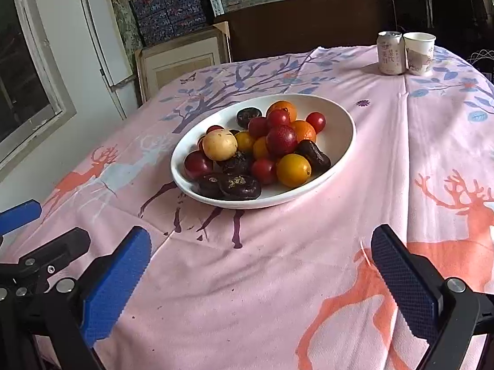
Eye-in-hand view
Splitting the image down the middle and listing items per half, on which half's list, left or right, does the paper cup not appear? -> Left.
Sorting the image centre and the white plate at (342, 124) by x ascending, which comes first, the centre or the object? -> The centre.
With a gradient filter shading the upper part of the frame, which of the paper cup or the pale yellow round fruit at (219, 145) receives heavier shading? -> The paper cup.
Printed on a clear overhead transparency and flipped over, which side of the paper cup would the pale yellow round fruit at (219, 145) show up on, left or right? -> Right.
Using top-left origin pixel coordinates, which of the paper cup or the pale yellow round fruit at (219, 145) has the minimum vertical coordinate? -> The paper cup.
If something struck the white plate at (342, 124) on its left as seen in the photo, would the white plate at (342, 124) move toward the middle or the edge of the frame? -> The edge.
